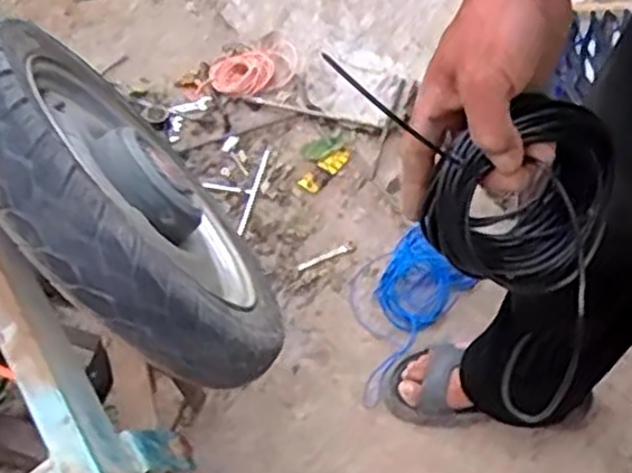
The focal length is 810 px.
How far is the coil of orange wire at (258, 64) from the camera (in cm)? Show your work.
Edges: (211, 89), (296, 50)
Real size ≈ 17.7 cm
Size in the image = √((296 - 211)² + (89 - 50)²) = 94 px
Distance from the camera = focal length × real size / size in the image = 810 × 17.7 / 94 = 152.5 cm
